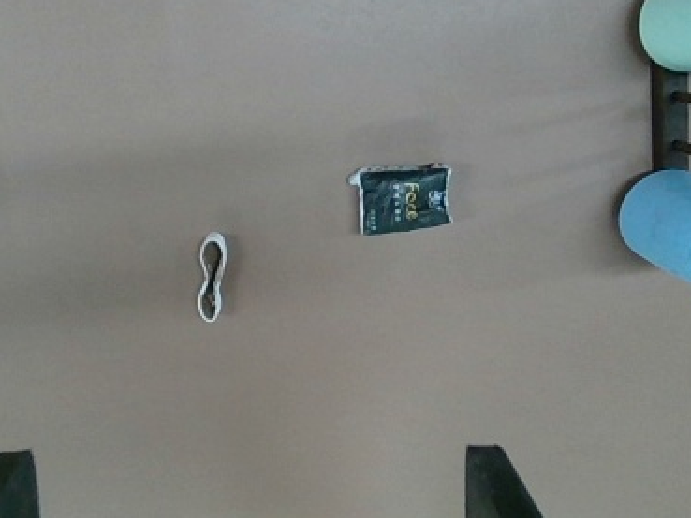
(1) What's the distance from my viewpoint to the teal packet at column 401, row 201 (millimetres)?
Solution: 586
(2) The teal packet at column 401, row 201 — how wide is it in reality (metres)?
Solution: 0.069
